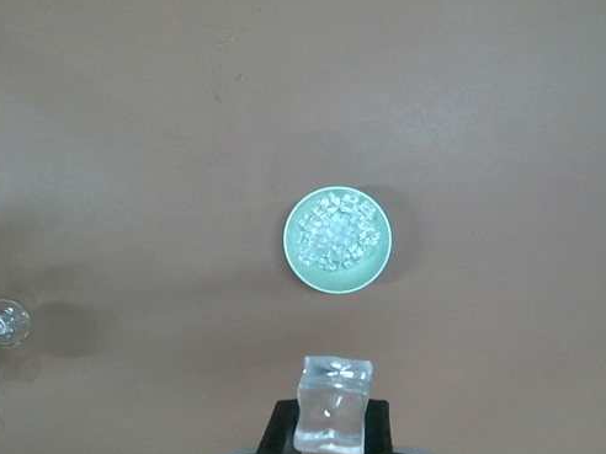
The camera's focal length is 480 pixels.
From this photo, how wide is the mint-green bowl? Use centimetres. No need to be exact. Digits only. 14
Which sits further from the lens, the ice seen at (333,393) or the mint-green bowl? mint-green bowl
If you measured straight from the mint-green bowl seen at (344,281) to the ice seen at (333,393) with a ruler, what would you get? Use centimetres. No need to be exact. Digits only. 47
